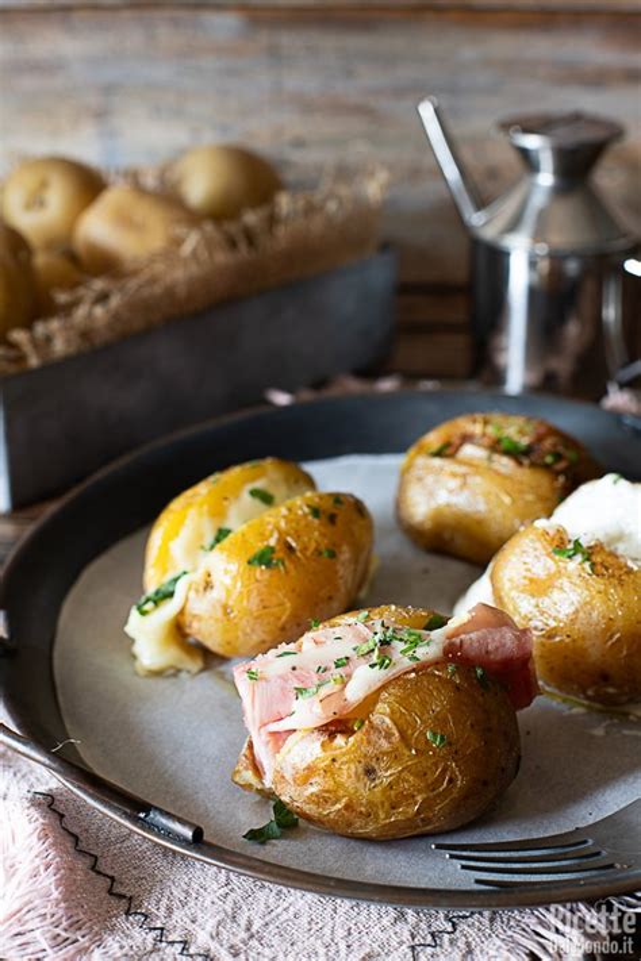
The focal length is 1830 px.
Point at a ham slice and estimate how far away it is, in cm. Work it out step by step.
Position in the image: (369, 667)
Edge pixels: (242, 702), (529, 634)
Size in pixels = √((529 − 242)² + (702 − 634)²) = 295 px
Physical size ≈ 8.0 cm
Distance from the camera = focal length × physical size / size in pixels = 1830 × 8.0 / 295 = 49.6 cm
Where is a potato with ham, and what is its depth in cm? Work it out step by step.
Position in the image: (387, 721)
Edge pixels: (244, 750), (536, 688)
Size in pixels = √((536 − 244)² + (750 − 688)²) = 299 px
Physical size ≈ 8.0 cm
Distance from the camera = focal length × physical size / size in pixels = 1830 × 8.0 / 299 = 49.0 cm
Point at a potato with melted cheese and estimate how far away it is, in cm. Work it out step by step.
Position in the image: (486, 481)
Edge pixels: (398, 515), (580, 445)
Size in pixels = √((580 − 398)² + (515 − 445)²) = 195 px
Physical size ≈ 6.6 cm
Distance from the camera = focal length × physical size / size in pixels = 1830 × 6.6 / 195 = 61.9 cm
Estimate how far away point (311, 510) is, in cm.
57.5
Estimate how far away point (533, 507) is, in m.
0.61
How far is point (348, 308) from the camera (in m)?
0.84
